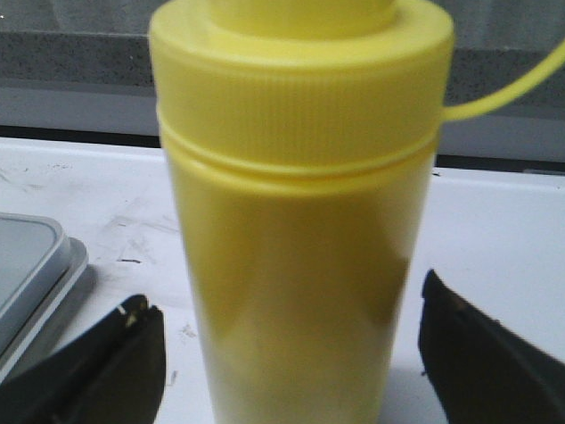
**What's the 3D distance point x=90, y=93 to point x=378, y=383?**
32.3 centimeters

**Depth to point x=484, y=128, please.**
33.0 centimeters

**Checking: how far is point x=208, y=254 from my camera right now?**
9.8 centimeters

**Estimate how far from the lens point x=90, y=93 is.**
35.6 centimeters

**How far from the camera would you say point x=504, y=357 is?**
7.9 centimeters

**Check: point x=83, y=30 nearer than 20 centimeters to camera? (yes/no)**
no

